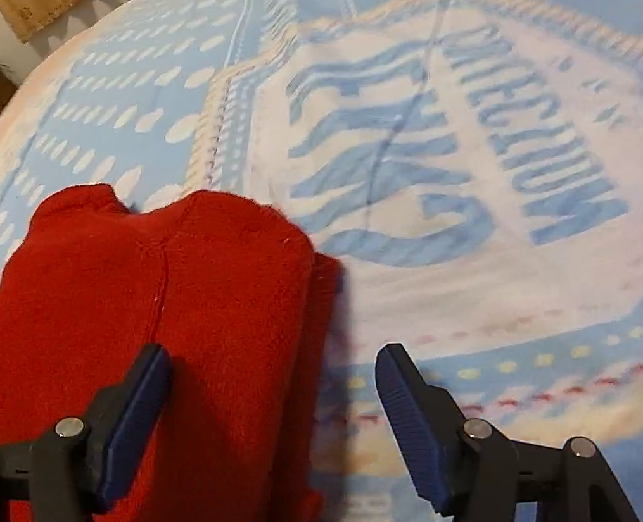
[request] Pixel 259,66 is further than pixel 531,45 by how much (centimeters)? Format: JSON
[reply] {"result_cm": 8.8}
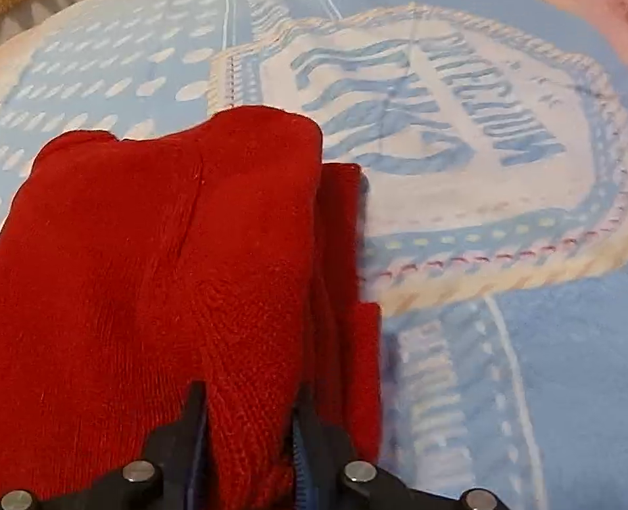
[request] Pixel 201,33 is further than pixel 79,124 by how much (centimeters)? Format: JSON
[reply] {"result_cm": 6.1}
